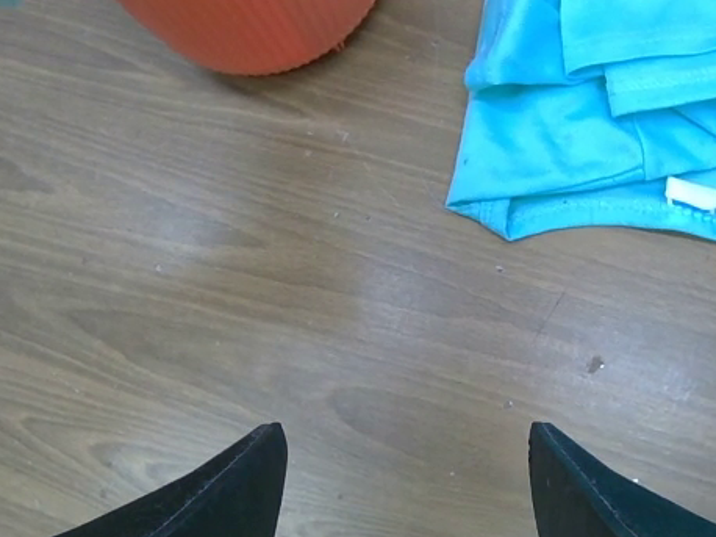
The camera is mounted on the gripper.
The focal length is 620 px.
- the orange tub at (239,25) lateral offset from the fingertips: 76 mm to the left.
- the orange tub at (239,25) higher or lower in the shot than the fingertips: Higher.
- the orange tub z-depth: 267 mm.
